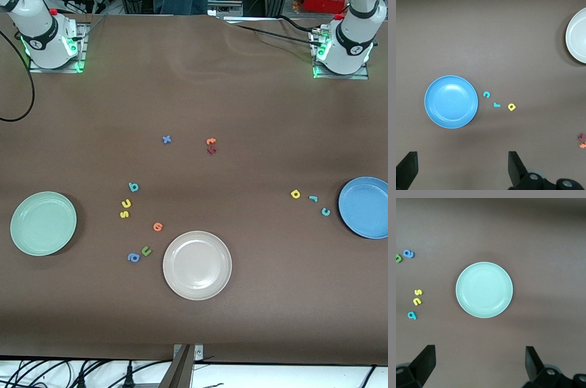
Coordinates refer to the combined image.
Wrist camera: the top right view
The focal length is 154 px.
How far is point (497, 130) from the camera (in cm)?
59.6
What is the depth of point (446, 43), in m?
0.567
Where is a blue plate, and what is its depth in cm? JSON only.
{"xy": [451, 101], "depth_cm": 58.6}
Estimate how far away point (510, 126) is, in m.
0.593
